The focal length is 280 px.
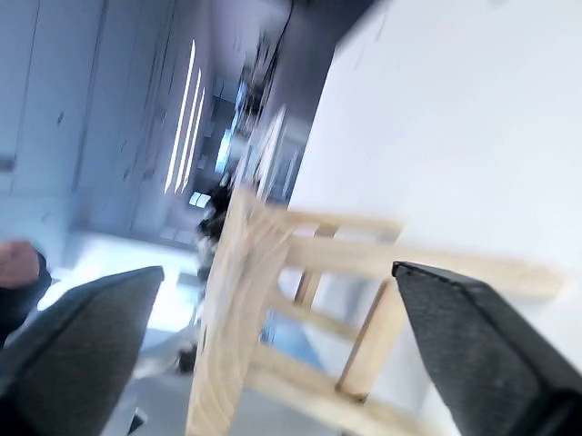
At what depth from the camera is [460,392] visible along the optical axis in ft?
0.224

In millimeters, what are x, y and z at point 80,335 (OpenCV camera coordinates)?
(-47, 22, 62)

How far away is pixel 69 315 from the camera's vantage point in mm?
61

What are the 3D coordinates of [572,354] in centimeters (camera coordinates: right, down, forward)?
(19.6, 7.9, 18.5)

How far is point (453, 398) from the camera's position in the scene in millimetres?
71

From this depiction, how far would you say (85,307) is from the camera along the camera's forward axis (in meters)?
0.064

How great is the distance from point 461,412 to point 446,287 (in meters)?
0.031

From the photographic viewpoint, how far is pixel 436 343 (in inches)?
3.03

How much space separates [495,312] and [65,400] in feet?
0.317

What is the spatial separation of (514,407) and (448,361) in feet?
0.058

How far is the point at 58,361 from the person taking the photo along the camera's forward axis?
5.7 cm

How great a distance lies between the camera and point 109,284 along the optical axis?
72 mm

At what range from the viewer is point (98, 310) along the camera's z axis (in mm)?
68

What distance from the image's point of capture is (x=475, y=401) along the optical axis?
64mm

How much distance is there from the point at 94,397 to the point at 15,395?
0.073ft

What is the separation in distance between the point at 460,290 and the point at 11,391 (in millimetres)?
95

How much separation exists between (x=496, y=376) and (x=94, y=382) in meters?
0.092

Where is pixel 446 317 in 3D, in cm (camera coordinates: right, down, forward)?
(4.2, 2.0, 7.2)
